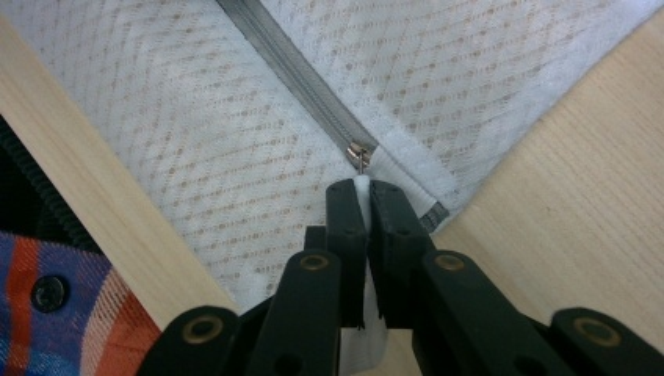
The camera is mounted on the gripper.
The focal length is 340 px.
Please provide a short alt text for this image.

A black gripper holds the pull of a zipper on a white mesh fabric item resting on a pale wooden surface.

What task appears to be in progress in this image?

Operating a zipper

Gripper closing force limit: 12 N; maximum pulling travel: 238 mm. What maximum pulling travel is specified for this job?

238 mm

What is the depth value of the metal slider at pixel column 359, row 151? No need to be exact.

about 12 centimeters

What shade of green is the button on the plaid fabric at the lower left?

The button is not green; it is dark, nearly black.

